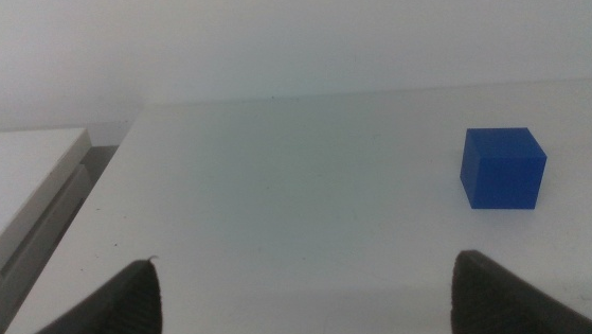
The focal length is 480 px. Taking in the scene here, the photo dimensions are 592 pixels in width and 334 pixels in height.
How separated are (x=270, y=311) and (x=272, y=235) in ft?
0.26

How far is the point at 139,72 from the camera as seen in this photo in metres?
0.62

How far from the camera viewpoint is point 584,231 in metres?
0.38

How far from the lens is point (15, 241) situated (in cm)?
44.9

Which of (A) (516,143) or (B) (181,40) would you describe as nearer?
(A) (516,143)

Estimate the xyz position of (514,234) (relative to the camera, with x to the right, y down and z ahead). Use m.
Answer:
(0.172, 0.054, 0.380)

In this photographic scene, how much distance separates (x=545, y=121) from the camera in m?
0.53

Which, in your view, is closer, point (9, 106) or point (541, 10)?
point (541, 10)

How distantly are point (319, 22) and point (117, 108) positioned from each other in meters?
0.29

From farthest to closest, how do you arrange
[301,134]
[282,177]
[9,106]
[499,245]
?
[9,106]
[301,134]
[282,177]
[499,245]

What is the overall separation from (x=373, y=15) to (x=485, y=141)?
25.1 centimetres

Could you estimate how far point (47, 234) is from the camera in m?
0.50

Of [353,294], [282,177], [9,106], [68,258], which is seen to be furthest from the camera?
[9,106]

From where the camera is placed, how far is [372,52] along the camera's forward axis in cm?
60.8

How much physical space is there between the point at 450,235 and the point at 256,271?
0.16 meters

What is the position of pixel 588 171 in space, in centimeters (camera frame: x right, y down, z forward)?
(26.8, 0.4, 44.2)

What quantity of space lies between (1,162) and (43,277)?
0.755 ft

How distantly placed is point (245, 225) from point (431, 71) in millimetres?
346

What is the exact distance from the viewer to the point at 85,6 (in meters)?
0.58

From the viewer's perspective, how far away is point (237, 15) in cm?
58.5

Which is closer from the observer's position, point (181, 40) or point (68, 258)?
point (68, 258)

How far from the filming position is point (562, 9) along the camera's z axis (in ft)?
1.90

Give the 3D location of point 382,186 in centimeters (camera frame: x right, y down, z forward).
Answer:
(8.1, 1.8, 44.8)
